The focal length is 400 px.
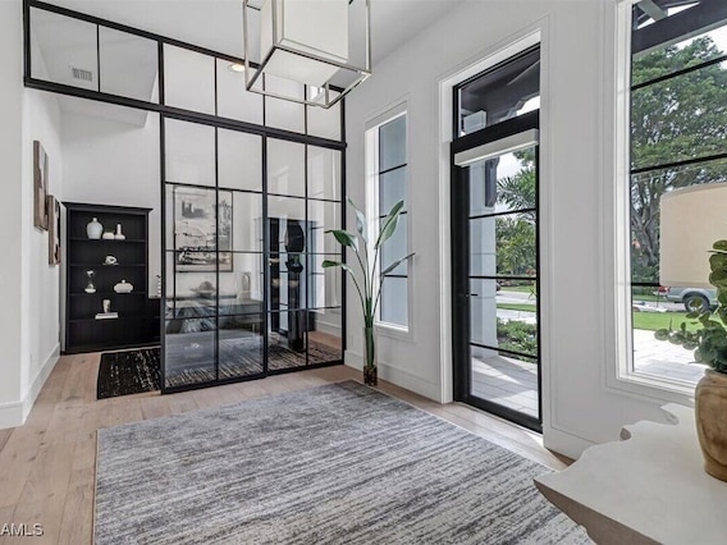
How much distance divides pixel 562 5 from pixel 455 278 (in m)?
2.02

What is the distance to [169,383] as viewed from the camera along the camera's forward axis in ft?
12.3

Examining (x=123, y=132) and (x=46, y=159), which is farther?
(x=123, y=132)

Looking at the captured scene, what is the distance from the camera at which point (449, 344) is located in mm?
3482

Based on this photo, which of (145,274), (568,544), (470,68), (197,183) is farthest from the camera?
(145,274)

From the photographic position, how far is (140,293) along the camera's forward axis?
6070 mm

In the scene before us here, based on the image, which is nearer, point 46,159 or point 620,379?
point 620,379

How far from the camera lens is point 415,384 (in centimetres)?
373

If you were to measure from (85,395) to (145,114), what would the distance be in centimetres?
410

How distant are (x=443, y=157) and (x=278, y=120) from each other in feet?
6.30

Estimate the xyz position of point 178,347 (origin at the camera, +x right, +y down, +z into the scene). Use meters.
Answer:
(-1.76, 0.71, 3.79)

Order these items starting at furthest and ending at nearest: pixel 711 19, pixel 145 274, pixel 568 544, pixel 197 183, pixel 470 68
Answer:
1. pixel 145 274
2. pixel 197 183
3. pixel 470 68
4. pixel 711 19
5. pixel 568 544

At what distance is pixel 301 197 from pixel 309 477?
302 cm

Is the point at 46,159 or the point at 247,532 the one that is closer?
the point at 247,532

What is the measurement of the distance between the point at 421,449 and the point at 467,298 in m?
1.36

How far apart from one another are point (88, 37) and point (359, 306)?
3.51 metres

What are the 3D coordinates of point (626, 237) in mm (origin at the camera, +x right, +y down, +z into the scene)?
(1497, -200, 2276)

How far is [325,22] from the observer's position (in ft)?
7.56

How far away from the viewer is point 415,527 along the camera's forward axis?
1787 mm

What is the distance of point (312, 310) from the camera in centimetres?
458

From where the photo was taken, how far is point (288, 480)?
2.18 m

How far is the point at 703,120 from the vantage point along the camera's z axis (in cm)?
205

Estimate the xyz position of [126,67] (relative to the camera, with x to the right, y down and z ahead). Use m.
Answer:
(-2.17, -1.87, 3.65)
